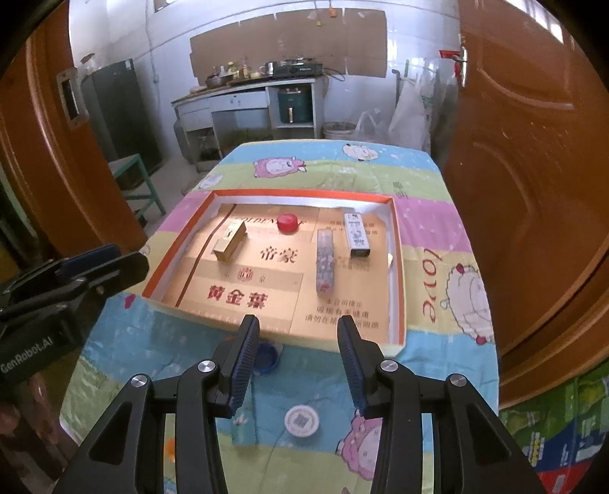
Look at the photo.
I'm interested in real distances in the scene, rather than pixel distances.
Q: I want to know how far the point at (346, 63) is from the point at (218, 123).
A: 118.4 centimetres
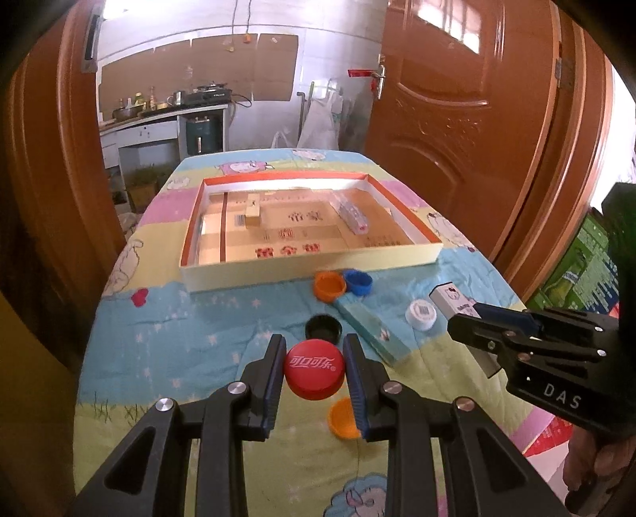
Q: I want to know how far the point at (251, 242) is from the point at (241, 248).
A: 1.4 centimetres
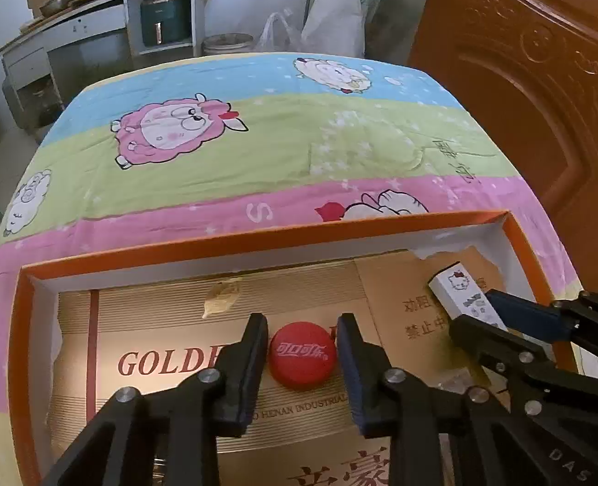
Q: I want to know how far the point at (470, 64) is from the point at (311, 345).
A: 74.2 centimetres
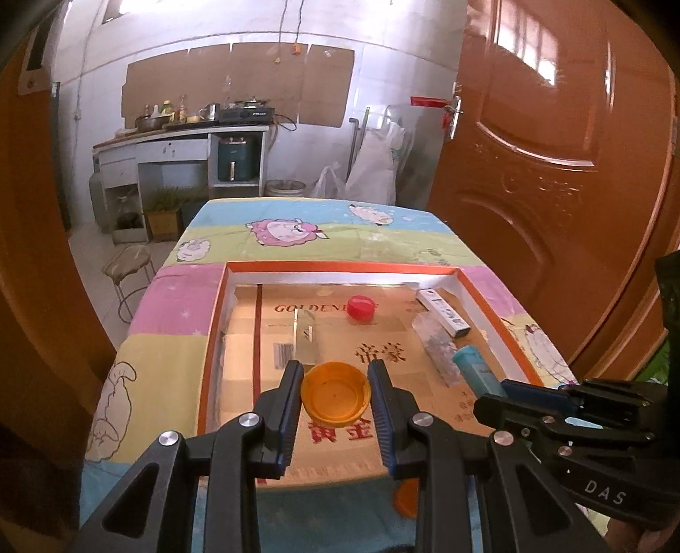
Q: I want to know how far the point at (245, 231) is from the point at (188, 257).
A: 10.9 centimetres
